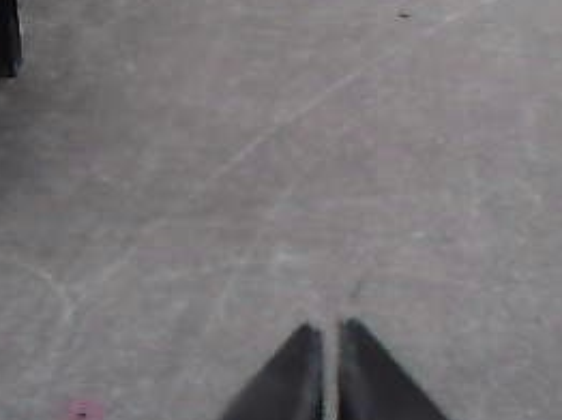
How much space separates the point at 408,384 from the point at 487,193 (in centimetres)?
24.4

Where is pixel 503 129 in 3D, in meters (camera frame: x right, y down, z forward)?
(0.087, -0.031, 0.375)

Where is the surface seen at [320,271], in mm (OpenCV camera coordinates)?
(12, 19, 306)

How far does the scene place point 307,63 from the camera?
40.4 centimetres

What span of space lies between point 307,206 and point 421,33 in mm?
141

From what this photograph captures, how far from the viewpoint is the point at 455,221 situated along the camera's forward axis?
32.9 cm

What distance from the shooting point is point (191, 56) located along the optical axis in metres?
0.400

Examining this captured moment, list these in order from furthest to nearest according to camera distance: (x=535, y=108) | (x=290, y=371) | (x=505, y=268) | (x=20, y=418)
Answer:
(x=535, y=108)
(x=505, y=268)
(x=20, y=418)
(x=290, y=371)

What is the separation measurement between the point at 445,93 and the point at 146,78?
4.78 inches

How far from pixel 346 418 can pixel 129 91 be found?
29.2 centimetres

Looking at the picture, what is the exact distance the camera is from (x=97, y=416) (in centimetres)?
25.7

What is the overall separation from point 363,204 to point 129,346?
0.098 metres

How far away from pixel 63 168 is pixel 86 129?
2.4cm

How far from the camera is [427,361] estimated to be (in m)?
0.280

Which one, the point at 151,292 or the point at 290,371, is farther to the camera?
the point at 151,292

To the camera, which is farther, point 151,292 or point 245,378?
point 151,292

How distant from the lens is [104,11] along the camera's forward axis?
0.424 metres

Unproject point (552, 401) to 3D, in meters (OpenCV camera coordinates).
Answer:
(0.075, 0.053, 0.271)

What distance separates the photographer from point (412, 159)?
1.165 feet

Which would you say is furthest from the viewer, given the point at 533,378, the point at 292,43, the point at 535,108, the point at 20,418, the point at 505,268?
the point at 292,43

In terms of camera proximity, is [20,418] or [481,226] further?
[481,226]

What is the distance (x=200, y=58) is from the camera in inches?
15.70

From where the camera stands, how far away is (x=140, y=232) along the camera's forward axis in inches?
12.33
